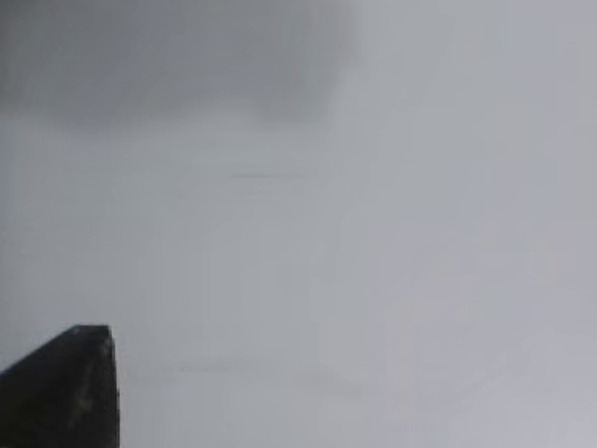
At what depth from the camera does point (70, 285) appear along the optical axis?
12.52 inches

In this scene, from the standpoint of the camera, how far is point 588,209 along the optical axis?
302mm

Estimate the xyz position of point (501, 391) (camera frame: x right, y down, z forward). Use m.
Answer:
(0.079, 0.065, 0.308)

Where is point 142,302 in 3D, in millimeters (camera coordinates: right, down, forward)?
(-59, 30, 316)

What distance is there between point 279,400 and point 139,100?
5.02 inches

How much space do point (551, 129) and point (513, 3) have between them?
5.1 centimetres

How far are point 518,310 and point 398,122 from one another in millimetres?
87

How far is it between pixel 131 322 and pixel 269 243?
6.0cm

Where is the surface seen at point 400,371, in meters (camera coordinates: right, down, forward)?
(0.040, 0.057, 0.310)

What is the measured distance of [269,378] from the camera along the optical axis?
0.314 meters

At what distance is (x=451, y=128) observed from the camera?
1.002 feet

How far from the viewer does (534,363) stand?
306 millimetres

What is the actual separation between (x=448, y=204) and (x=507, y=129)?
0.123ft

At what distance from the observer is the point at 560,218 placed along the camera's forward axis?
0.303 meters

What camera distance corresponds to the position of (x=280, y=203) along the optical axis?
1.022 feet

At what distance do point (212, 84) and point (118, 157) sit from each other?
0.149 feet

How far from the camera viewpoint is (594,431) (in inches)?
12.04

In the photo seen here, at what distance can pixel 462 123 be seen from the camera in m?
0.305
